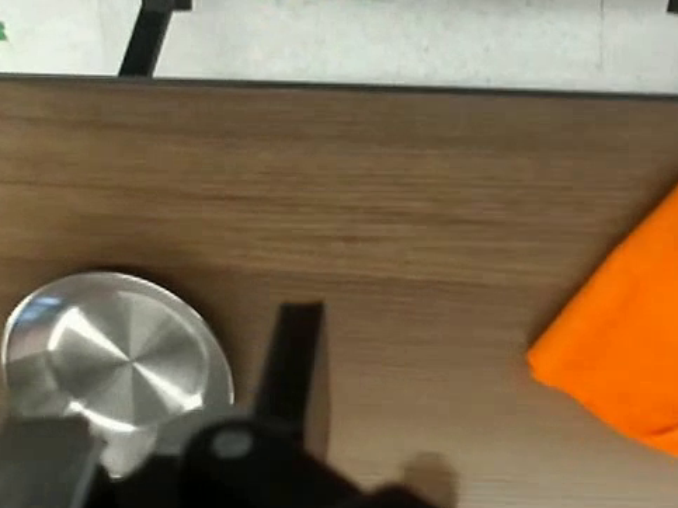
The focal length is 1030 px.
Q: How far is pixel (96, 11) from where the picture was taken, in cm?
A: 132.2 cm.
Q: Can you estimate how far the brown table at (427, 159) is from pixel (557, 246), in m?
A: 0.085 m.
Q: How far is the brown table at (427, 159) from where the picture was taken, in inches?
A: 21.4 in.
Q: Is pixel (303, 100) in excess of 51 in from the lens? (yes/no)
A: No.
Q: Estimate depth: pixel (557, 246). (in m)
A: 0.547 m.
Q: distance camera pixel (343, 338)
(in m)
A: 0.597 m.
